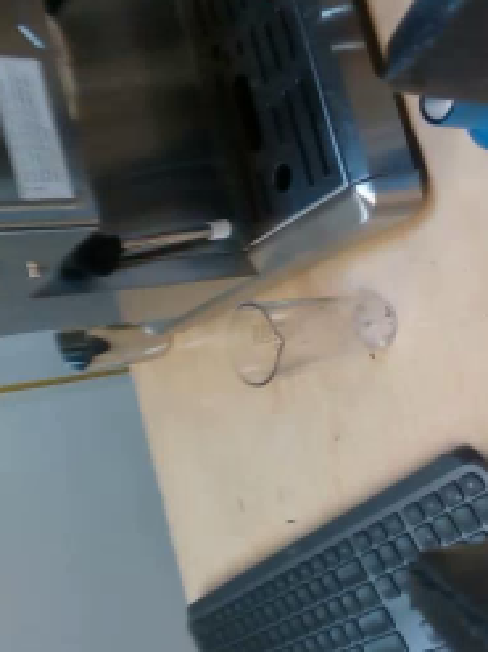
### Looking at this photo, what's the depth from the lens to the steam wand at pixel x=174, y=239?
around 51.0 centimeters

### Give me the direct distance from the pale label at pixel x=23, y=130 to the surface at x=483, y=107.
around 22.9 centimeters

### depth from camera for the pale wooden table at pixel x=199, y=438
around 74.6 centimeters

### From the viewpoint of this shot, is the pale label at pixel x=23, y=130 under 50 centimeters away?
yes

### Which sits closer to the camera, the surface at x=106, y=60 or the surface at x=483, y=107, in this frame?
the surface at x=483, y=107

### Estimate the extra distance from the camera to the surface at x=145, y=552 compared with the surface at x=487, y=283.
around 59.8 centimeters

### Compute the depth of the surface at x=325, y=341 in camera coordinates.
around 48.0 centimeters

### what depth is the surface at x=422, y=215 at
around 49.5 centimeters

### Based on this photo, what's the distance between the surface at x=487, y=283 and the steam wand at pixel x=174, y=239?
around 20.3 centimeters

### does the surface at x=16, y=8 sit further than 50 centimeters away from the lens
no

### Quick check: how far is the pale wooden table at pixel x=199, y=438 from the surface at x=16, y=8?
around 46.0 centimeters

